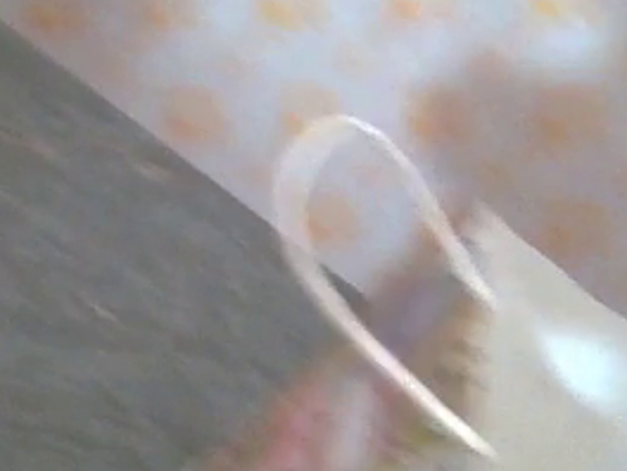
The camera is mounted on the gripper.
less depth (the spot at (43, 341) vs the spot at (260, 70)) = spot at (43, 341)
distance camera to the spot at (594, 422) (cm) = 32
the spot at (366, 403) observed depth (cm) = 34
